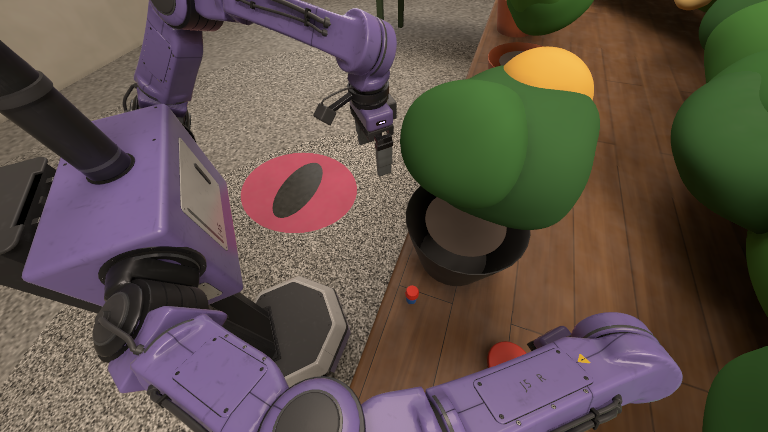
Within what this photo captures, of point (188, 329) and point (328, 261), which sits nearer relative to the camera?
point (188, 329)

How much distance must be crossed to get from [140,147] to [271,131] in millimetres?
2159

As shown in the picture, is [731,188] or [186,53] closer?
[186,53]

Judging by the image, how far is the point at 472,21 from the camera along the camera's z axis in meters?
3.580

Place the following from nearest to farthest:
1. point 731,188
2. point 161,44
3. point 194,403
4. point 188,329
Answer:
point 194,403
point 188,329
point 161,44
point 731,188

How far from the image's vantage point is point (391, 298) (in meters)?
0.693

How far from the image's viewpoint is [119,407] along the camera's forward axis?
130.4 centimetres

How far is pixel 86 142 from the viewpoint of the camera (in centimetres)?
37.7

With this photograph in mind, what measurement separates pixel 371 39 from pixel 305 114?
2425 mm

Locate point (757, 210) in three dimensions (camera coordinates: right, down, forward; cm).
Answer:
(73.6, -1.1, 53.7)

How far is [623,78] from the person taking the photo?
3.978 feet

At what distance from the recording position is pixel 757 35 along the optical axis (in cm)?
70.4

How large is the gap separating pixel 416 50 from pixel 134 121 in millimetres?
3319

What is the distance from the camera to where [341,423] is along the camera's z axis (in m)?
0.225

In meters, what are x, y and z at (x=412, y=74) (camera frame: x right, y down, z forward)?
(0.303, -1.504, 2.896)

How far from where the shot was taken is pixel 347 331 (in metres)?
1.327

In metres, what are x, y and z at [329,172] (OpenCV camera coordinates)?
(-0.426, -0.340, 2.130)

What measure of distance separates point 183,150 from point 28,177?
0.704 feet

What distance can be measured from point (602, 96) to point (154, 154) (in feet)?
4.997

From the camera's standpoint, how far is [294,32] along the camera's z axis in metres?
0.399

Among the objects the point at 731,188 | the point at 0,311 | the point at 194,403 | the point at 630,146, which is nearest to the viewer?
the point at 194,403

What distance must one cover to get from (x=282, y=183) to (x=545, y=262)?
1.849 meters

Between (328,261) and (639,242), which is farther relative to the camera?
(328,261)
